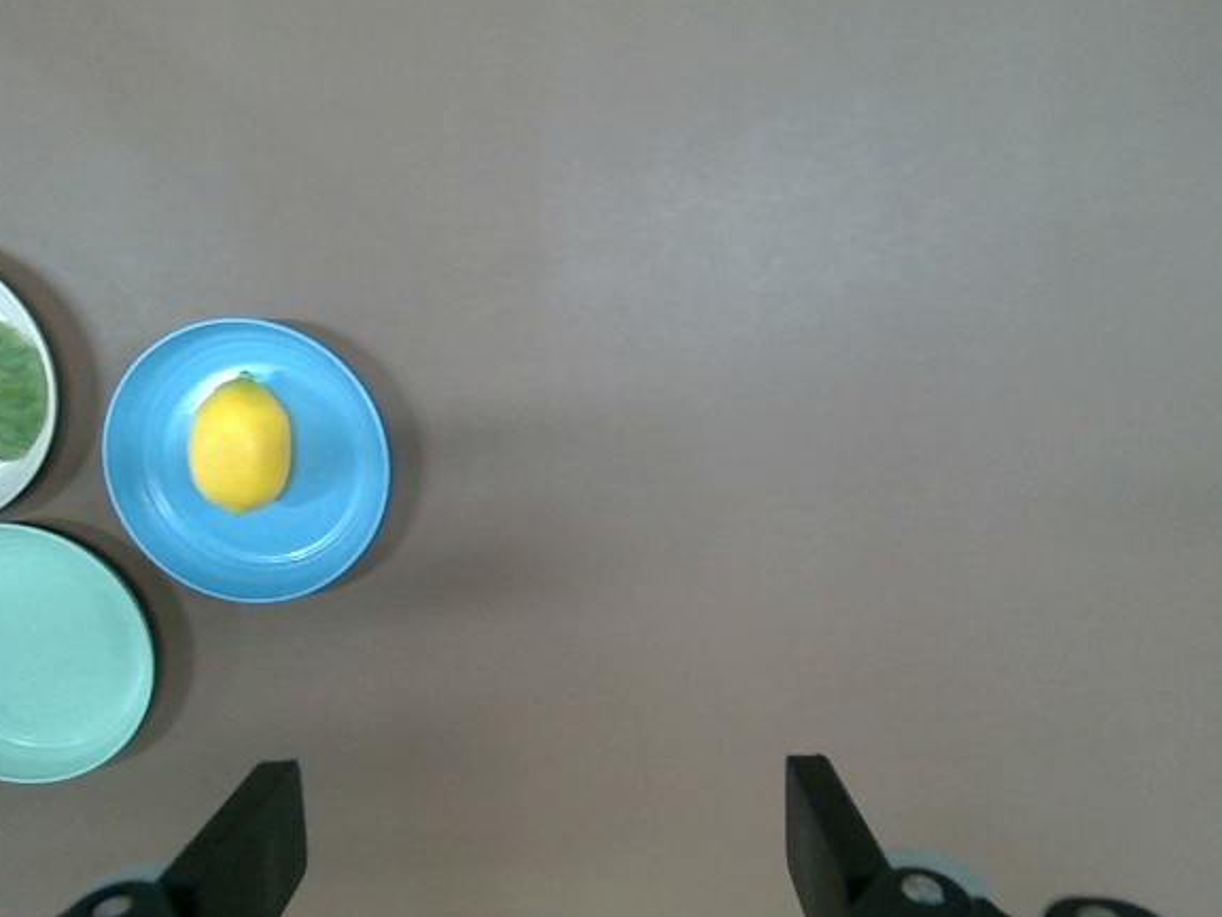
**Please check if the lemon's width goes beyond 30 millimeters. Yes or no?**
Yes.

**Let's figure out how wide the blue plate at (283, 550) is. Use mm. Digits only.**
200

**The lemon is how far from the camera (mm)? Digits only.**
519

